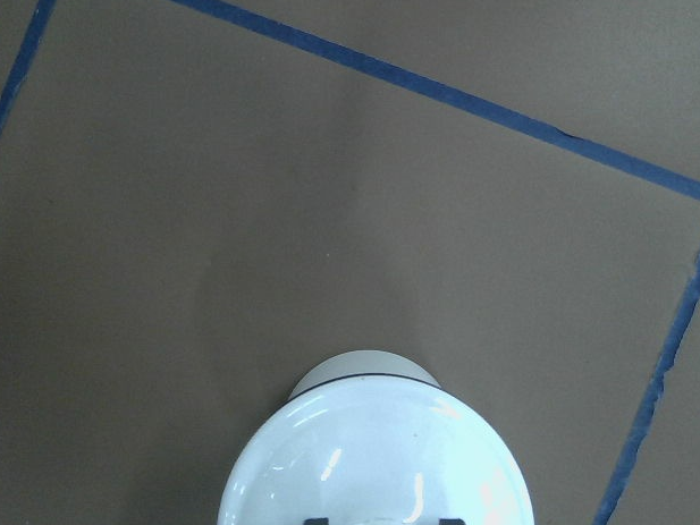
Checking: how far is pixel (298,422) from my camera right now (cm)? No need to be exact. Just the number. 18
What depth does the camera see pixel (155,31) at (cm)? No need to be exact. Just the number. 29
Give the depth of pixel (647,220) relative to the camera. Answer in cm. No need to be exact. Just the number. 29
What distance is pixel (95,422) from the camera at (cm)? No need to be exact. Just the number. 29
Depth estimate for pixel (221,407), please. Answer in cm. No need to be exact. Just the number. 29
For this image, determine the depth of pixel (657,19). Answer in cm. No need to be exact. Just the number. 29
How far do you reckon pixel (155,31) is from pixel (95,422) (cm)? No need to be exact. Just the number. 22
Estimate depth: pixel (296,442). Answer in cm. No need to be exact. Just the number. 18
